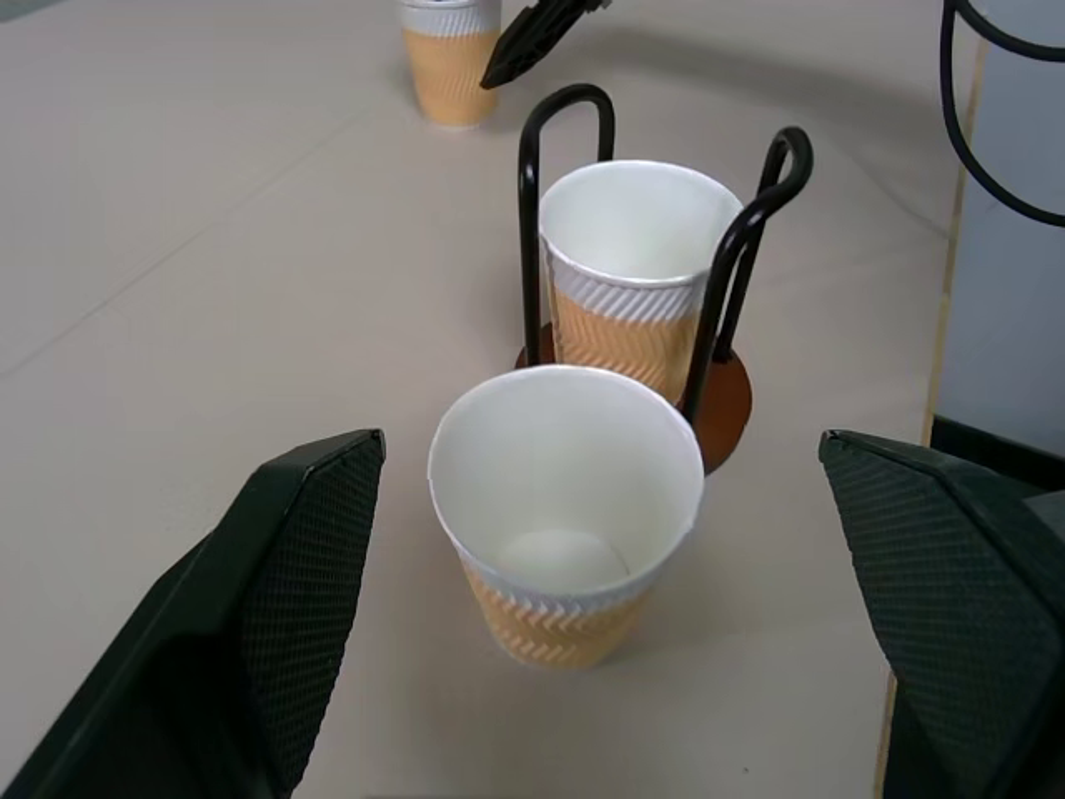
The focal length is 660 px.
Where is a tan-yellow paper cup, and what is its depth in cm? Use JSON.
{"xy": [568, 470], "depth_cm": 22.2}
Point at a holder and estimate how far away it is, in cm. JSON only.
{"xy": [719, 411], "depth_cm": 28.1}
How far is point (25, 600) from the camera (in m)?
0.243
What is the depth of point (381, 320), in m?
0.332
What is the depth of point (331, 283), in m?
0.351
